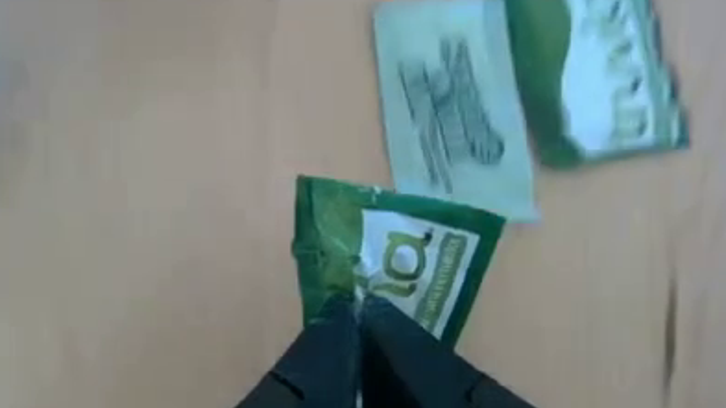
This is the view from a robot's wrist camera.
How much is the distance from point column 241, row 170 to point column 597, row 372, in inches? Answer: 3.8
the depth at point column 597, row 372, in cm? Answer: 14.6
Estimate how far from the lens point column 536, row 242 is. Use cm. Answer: 15.0
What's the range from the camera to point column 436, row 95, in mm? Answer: 152
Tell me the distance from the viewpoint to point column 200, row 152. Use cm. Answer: 14.6
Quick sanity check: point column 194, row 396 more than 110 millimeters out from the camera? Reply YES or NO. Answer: YES
